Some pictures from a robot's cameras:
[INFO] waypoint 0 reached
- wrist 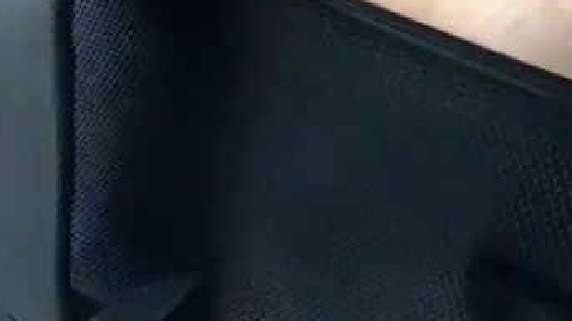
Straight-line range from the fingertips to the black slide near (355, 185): 2.0 cm.
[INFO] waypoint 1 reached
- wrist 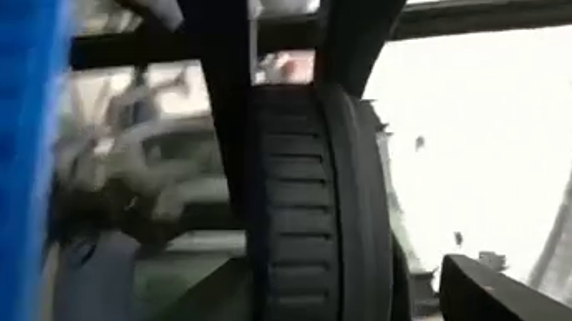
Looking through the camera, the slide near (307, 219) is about 11.5 cm away.
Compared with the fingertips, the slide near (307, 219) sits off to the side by 1.1 cm to the left.
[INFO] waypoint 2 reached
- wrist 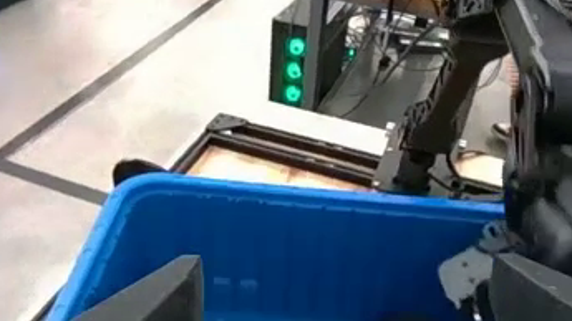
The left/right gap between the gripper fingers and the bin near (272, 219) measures 4.9 cm to the left.
